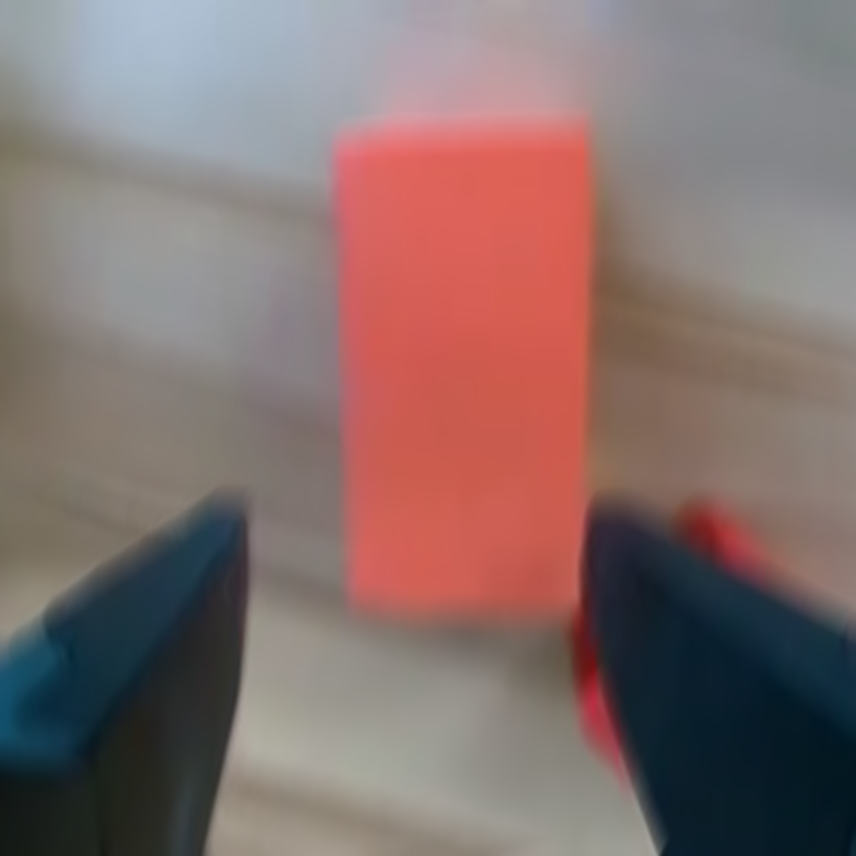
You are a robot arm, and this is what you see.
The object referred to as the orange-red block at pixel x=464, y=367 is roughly 2 inches long.
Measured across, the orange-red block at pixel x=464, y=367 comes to 1 inch.
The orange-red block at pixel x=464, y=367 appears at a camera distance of 4 inches.
